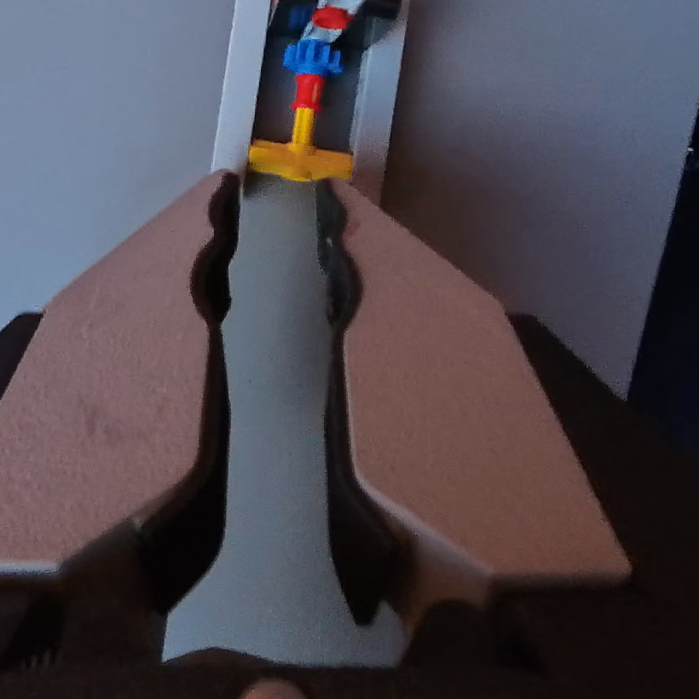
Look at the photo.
(1) What's the distance to the spot at column 337, row 641 from the camera position?
Solution: 175 millimetres
(2) the camera and the spot at column 667, row 428 less than 100 millimetres apart?
Solution: no
(3) From where the camera is, is the spot at column 599, row 89 the more distant one compared to the blue gear at column 311, row 59?
Solution: yes
(4) What depth would a depth sensor at the camera report for the spot at column 427, row 497?
Solution: 75 millimetres
(5) How much distance separates the camera from the spot at column 257, row 285?
Solution: 162 millimetres
(6) I want to know how far the spot at column 29, row 499 is from the camera.
Solution: 70 millimetres
